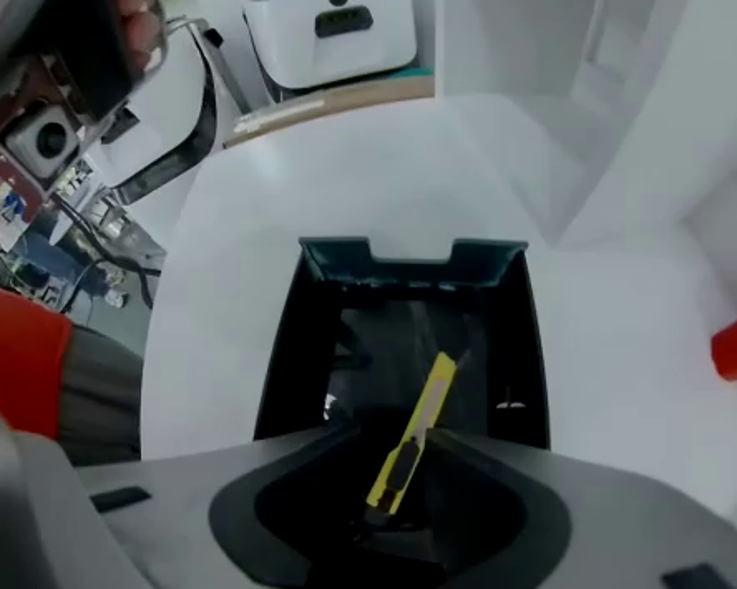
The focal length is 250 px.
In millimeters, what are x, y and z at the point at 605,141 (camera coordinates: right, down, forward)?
(296, -202, 209)

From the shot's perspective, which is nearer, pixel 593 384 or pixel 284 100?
pixel 593 384

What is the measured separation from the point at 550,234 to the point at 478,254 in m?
0.081

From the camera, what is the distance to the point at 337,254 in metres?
0.155

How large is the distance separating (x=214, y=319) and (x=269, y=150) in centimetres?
23.3

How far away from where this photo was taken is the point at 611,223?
14.8 centimetres

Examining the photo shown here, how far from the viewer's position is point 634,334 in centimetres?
11.2

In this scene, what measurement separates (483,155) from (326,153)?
0.171 meters

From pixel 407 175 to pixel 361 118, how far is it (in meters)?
0.144

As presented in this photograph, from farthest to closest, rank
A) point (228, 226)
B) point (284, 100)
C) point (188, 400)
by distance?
point (284, 100)
point (228, 226)
point (188, 400)

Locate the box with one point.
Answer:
(400, 326)

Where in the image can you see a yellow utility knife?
(415, 435)

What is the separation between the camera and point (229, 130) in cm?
62.6

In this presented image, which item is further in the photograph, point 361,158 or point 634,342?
point 361,158

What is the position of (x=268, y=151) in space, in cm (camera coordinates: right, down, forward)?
(-13.5, -18.5, 29.8)

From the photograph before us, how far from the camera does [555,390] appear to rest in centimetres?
11.4

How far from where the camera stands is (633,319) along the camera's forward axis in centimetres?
11.6

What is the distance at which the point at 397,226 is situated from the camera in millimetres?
193

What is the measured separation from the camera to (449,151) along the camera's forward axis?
22.5cm
